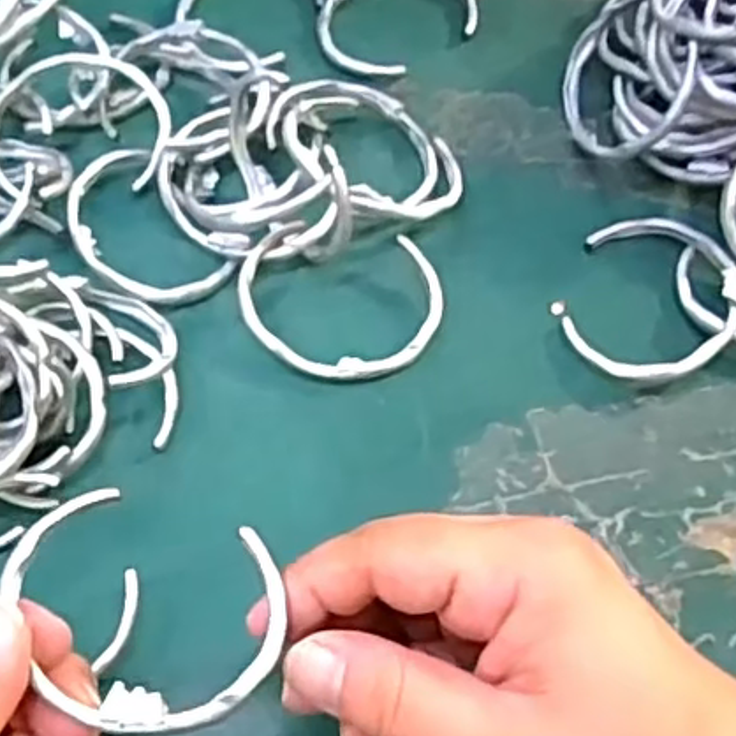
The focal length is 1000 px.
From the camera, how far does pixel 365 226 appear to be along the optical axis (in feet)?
1.19

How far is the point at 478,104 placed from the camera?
39.2cm

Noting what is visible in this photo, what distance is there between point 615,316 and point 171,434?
6.15 inches

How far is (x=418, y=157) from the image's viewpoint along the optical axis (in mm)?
377

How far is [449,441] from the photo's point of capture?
0.32 meters

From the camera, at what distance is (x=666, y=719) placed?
0.21 meters

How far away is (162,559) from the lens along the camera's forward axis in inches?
11.69

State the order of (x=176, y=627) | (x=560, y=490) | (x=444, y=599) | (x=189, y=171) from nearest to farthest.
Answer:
(x=444, y=599), (x=176, y=627), (x=560, y=490), (x=189, y=171)

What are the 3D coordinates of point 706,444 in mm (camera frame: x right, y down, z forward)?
(108, 24, 324)

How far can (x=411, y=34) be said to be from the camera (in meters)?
0.41

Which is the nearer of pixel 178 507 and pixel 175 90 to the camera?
pixel 178 507

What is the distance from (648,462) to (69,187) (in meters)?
0.22

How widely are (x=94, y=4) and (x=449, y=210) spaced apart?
18.0cm

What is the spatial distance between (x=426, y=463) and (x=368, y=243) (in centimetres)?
8.6

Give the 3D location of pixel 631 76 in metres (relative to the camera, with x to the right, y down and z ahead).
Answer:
(0.099, -0.110, 0.383)

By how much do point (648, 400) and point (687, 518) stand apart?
4.1cm

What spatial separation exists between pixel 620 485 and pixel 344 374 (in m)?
0.09

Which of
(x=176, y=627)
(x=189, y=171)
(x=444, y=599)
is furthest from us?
(x=189, y=171)

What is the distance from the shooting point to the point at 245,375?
32.8cm

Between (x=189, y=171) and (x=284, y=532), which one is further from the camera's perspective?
(x=189, y=171)

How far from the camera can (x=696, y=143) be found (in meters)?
0.36

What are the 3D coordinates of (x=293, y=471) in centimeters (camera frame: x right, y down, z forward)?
(-2.4, 3.2, 31.3)
